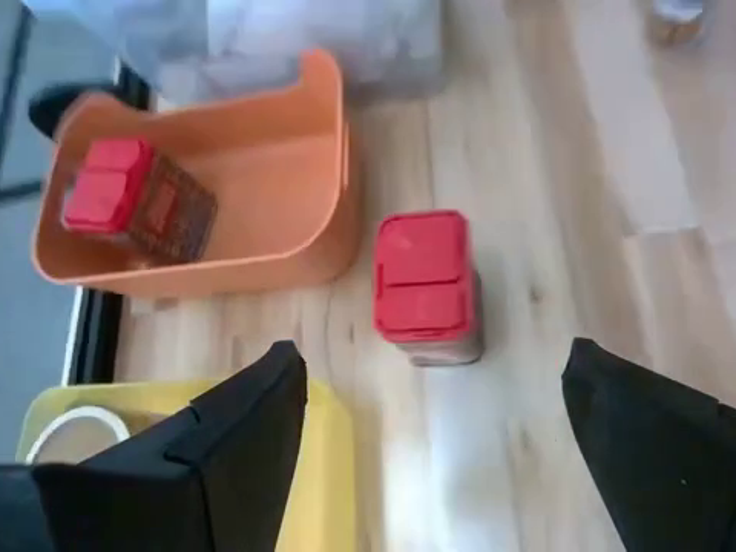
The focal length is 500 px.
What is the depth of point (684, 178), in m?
0.311
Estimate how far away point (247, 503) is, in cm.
7.2
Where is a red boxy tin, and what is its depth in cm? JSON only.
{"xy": [425, 278], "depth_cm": 23.7}
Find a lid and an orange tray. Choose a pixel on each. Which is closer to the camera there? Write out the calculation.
Lid: at (101, 201), depth: about 30.2 cm
Orange tray: at (262, 147), depth: about 38.5 cm
Depths: 30.2 < 38.5
Closer to the camera: lid
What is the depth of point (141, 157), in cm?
31.1
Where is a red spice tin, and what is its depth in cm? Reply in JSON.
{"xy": [140, 204], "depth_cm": 30.8}
